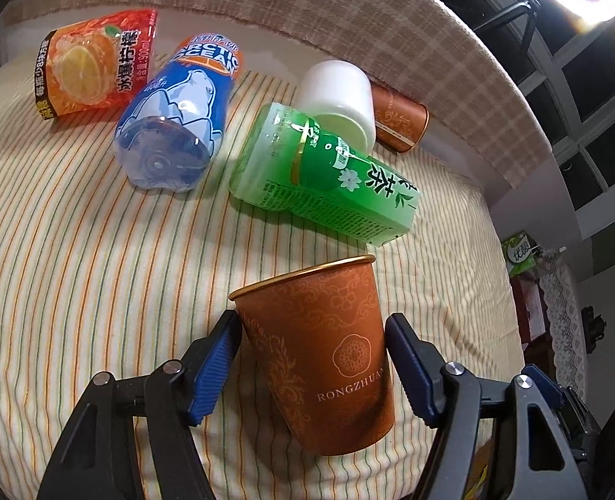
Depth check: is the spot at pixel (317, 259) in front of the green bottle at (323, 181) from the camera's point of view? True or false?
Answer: false
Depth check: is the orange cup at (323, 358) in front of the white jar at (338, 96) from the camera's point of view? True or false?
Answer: true
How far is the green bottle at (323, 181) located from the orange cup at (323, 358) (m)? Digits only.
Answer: 0.093
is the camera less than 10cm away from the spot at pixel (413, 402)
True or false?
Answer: true
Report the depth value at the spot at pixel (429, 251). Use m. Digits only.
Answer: 0.248
